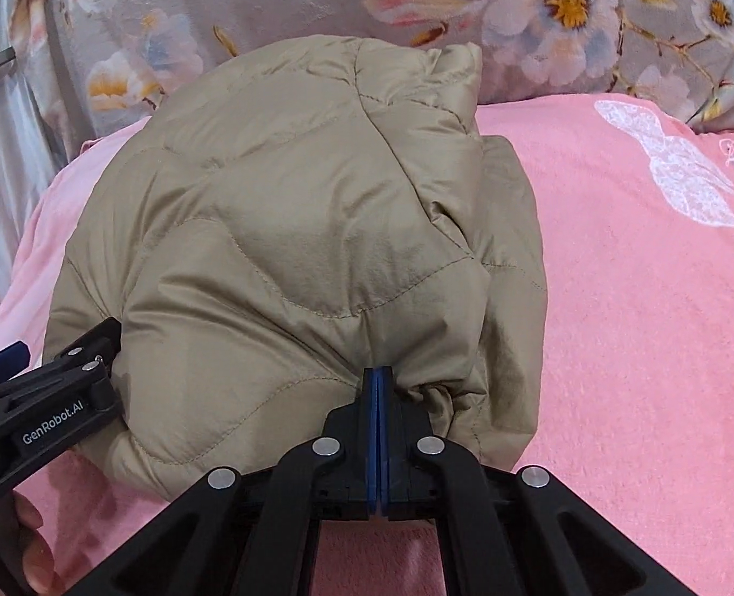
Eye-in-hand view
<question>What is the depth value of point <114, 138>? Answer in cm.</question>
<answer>43.4 centimetres</answer>
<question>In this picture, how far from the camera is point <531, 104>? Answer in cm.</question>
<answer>37.0 centimetres</answer>
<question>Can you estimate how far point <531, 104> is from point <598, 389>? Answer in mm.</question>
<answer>419 millimetres</answer>
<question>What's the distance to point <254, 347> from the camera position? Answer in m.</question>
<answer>0.110 metres</answer>
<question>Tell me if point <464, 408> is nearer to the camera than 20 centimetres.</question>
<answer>Yes</answer>
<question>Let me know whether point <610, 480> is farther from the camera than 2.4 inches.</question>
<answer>Yes</answer>
